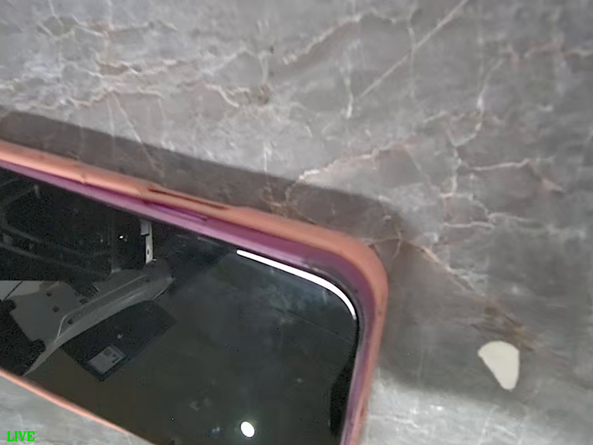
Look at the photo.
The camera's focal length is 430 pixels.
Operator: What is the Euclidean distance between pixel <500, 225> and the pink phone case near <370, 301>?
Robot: about 3.2 centimetres
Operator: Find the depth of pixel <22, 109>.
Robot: about 13.3 centimetres
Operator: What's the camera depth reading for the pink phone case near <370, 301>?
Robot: about 9.6 centimetres
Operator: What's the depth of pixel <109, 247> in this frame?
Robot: about 12.1 centimetres
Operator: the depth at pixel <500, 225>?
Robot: about 9.0 centimetres
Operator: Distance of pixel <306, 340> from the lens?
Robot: about 10.3 centimetres
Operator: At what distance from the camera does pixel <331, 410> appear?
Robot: about 10.7 centimetres
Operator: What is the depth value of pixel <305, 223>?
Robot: about 10.8 centimetres
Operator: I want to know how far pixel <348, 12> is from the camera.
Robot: about 9.1 centimetres
